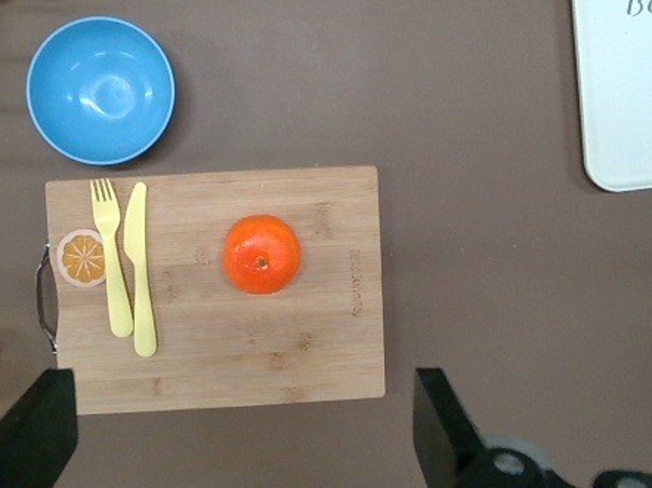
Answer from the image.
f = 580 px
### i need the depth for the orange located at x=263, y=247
523 mm.

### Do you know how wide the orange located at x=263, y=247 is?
71 mm.

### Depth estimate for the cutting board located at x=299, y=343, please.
577 mm.

